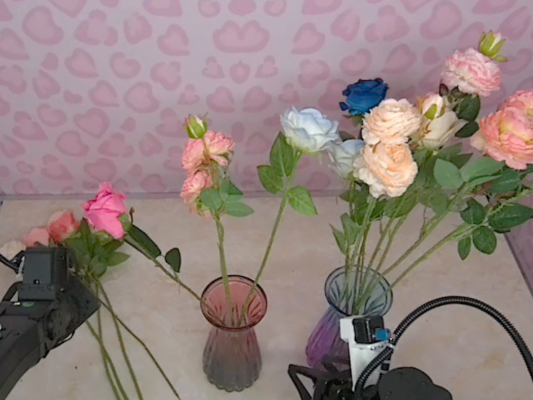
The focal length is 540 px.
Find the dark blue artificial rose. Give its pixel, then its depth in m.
(359, 97), 0.761 m
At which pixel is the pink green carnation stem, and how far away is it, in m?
(518, 134), 0.605 m
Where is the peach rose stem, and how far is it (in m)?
(386, 167), 0.666 m
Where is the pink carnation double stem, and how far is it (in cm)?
(466, 74), 67.6 cm
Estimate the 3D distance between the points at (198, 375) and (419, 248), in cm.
43.7
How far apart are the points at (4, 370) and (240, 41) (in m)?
0.716
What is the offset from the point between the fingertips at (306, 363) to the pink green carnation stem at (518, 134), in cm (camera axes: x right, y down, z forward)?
20.9, -29.2, -16.0
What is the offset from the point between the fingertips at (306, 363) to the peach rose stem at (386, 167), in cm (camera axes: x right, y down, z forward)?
8.1, -26.4, -9.9
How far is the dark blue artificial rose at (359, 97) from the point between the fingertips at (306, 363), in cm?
38.3
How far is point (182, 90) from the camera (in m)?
1.069
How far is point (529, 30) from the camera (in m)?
0.971
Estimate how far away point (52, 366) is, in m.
0.967
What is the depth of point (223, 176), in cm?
75.5
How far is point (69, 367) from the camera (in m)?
0.970
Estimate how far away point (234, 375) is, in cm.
90.8
